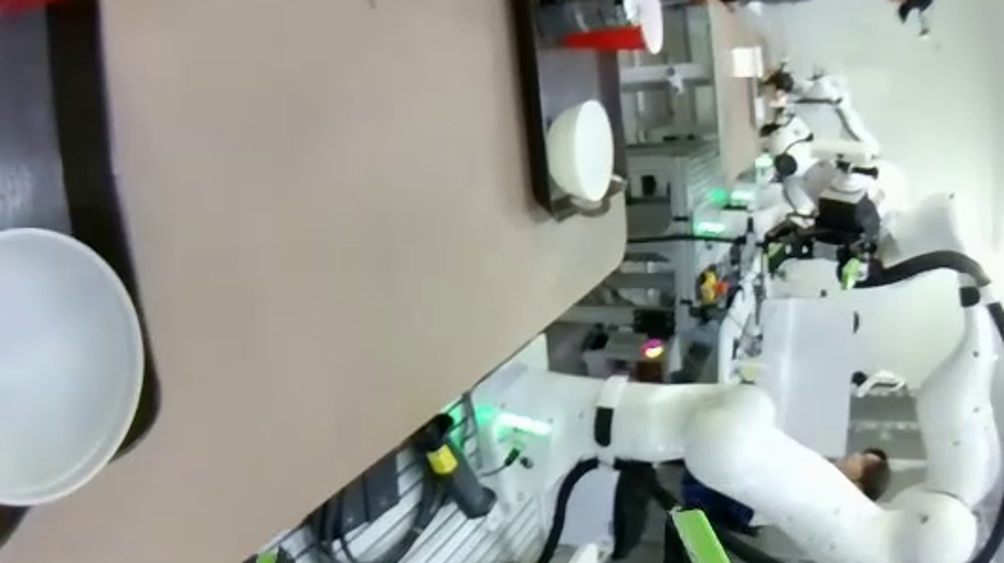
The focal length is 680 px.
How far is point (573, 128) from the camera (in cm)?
72.8
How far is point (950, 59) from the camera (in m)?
2.500
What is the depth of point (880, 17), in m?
2.618
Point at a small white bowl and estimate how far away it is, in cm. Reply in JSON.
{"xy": [579, 140], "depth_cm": 73.7}
